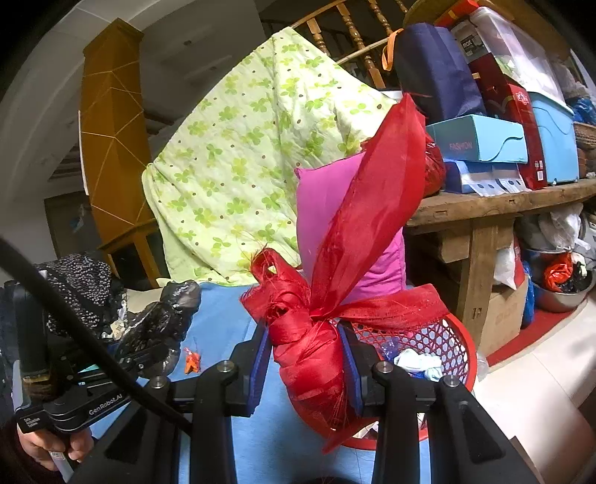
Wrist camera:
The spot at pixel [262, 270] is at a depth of 13 centimeters.
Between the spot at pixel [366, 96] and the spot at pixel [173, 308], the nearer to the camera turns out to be the spot at pixel [173, 308].
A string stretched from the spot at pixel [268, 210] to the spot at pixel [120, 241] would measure 91 centimeters.
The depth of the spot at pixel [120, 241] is 103 centimeters.
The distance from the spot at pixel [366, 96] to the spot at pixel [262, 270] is 76 centimeters.
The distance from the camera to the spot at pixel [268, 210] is 113 centimeters.
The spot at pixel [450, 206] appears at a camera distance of 37 centimeters.
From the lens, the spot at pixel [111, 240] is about 102 centimeters away.
